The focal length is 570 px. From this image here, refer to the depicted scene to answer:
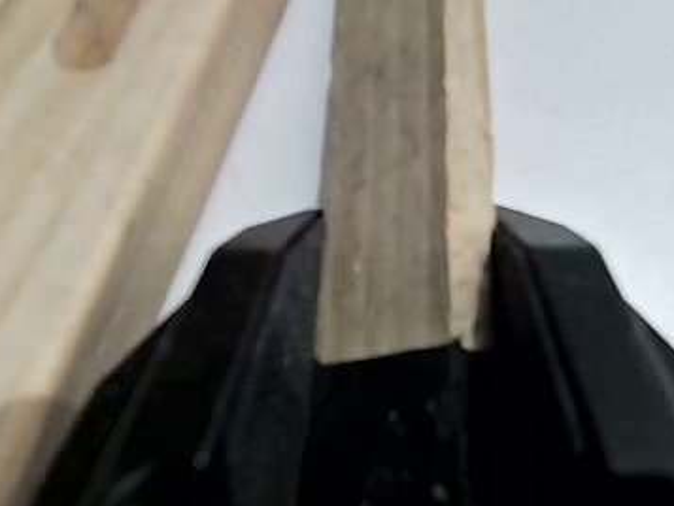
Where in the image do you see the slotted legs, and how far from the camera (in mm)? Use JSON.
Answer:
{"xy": [57, 8], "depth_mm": 104}

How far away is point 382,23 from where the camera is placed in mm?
111

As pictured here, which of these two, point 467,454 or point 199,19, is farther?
point 199,19

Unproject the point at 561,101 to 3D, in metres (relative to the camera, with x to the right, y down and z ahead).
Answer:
(0.044, -0.030, 0.108)

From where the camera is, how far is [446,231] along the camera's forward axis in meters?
0.082

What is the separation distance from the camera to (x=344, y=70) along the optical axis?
11.4cm

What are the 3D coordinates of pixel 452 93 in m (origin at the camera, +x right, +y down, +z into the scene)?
(0.019, -0.027, 0.093)

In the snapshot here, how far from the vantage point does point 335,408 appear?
0.083 m

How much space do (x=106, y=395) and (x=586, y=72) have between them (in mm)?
101

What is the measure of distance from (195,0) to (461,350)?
3.01 inches

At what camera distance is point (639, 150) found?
0.102 meters

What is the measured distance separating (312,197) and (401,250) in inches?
1.11

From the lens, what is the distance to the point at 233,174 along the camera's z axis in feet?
0.373

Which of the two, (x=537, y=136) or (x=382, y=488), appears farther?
(x=537, y=136)

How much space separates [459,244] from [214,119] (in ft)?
0.174

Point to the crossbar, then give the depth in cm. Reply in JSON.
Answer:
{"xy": [404, 104], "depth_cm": 9.8}

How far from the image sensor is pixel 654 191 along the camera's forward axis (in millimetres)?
98

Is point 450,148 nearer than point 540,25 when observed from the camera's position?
Yes

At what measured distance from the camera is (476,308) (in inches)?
3.13
